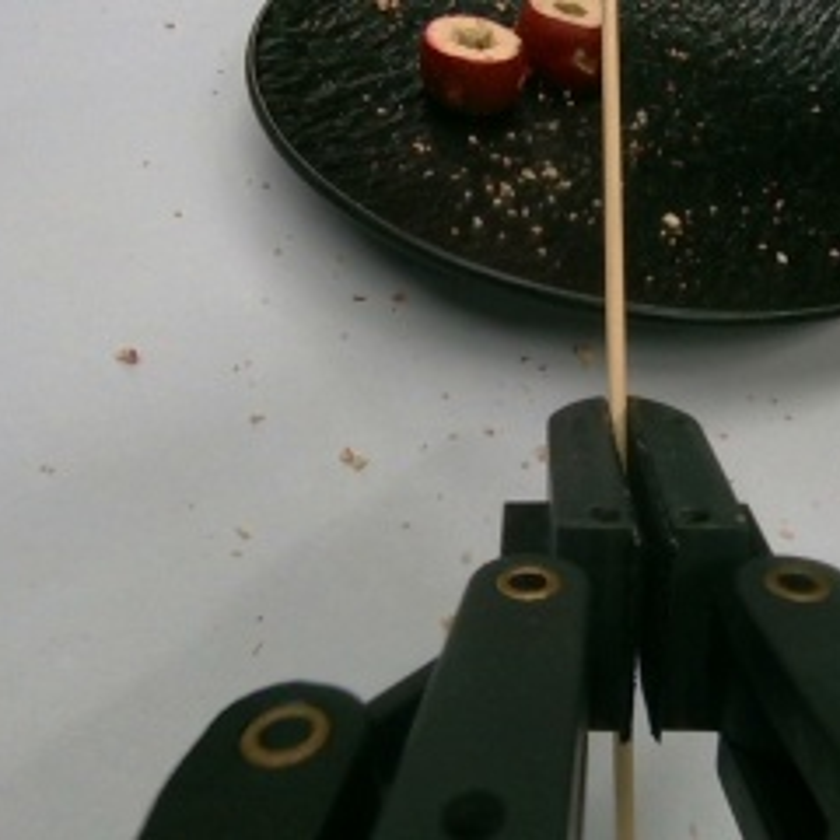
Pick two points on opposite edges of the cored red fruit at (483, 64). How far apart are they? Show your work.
Physical span ≈ 2.8 cm
Edges: (421, 64), (526, 64)
Span in the image = 526 − 421 = 105 px
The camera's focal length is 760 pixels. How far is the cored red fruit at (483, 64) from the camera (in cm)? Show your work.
Distance from the camera = focal length × physical span ÷ span in the image = 760 × 2.8 ÷ 105 = 20.3 cm
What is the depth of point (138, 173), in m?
0.20
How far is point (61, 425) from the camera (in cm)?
14.6
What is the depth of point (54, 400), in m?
0.15
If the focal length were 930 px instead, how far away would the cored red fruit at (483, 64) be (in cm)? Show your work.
Distance from the camera = focal length × physical span ÷ span in the image = 930 × 2.8 ÷ 105 = 24.8 cm
